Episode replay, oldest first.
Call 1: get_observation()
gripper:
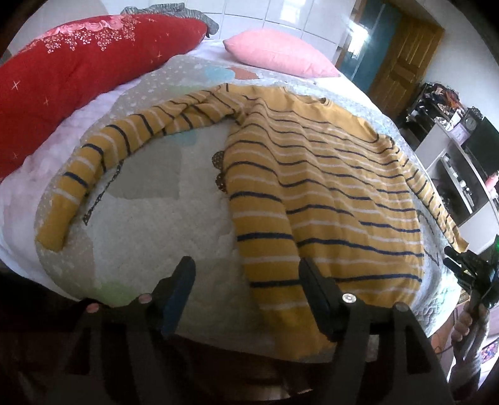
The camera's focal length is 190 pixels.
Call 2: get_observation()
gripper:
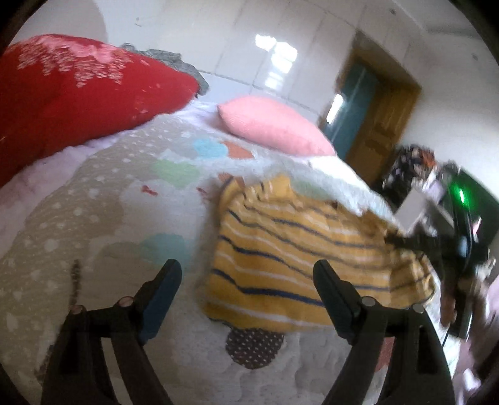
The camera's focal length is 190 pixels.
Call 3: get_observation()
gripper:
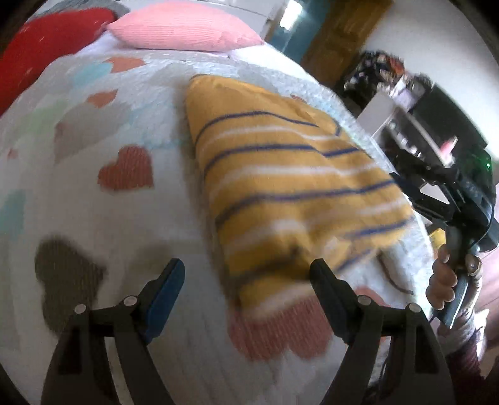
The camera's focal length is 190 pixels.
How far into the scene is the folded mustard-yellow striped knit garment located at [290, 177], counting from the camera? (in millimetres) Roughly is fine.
From the lens, the folded mustard-yellow striped knit garment located at [290, 177] is about 150 mm away.
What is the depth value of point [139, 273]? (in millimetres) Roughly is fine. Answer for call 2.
Seen from the camera, point [139, 273] lies at a depth of 140 mm.
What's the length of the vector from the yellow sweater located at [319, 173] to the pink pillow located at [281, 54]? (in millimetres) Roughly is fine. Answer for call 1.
The yellow sweater located at [319, 173] and the pink pillow located at [281, 54] sit about 518 mm from each other.
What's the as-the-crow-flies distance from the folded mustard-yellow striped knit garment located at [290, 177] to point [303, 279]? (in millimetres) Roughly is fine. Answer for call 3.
The distance of the folded mustard-yellow striped knit garment located at [290, 177] from point [303, 279] is about 78 mm.
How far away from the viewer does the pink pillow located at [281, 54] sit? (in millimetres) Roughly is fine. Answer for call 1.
The photo places the pink pillow located at [281, 54] at a depth of 499 mm.
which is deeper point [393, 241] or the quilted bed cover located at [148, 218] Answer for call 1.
Of the pair point [393, 241] and the quilted bed cover located at [148, 218], the one farther out is point [393, 241].
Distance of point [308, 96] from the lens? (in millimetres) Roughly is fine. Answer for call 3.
Point [308, 96] appears at a camera distance of 447 mm.
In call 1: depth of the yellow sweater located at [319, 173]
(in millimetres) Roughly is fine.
In camera coordinates, the yellow sweater located at [319, 173] has a depth of 250 mm.
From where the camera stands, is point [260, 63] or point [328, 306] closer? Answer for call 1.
In the depth comparison of point [260, 63] and point [328, 306], the closer one is point [328, 306].
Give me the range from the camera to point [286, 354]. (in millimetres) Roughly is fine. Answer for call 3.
The distance from the camera to point [286, 354] comes out to 115 mm.
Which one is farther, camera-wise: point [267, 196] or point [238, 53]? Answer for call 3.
When point [267, 196] and point [238, 53] are compared by camera distance, the farther is point [238, 53].
